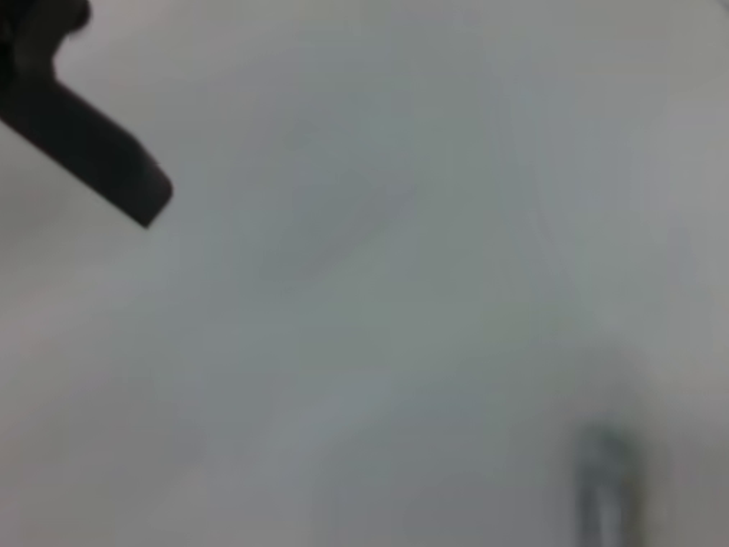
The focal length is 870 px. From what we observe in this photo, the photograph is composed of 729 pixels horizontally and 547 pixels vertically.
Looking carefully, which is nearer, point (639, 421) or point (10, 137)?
point (639, 421)

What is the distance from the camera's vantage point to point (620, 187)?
19.7 centimetres

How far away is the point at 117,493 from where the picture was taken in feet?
0.665

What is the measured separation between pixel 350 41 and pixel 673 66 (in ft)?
0.252

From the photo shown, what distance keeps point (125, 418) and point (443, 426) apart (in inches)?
2.91

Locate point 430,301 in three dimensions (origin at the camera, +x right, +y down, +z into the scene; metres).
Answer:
(0.015, 0.006, 0.199)

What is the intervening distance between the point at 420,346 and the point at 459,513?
0.038 meters

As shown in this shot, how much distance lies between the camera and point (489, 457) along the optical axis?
191mm

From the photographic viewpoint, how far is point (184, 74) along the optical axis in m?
0.220

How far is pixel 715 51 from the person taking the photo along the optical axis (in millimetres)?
200

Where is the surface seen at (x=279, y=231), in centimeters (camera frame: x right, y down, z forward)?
(-2.0, -1.0, 20.8)

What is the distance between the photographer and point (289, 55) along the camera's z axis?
0.709 ft

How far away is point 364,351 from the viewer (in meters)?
0.199

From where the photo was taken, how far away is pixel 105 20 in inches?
8.89

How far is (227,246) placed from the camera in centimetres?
20.9

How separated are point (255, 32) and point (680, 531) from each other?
152 millimetres

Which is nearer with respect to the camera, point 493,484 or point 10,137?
point 493,484

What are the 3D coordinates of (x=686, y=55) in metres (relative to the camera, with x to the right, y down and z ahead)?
(0.075, -0.051, 0.201)

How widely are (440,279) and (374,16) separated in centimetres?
6.8

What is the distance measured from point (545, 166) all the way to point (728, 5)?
5.7 cm
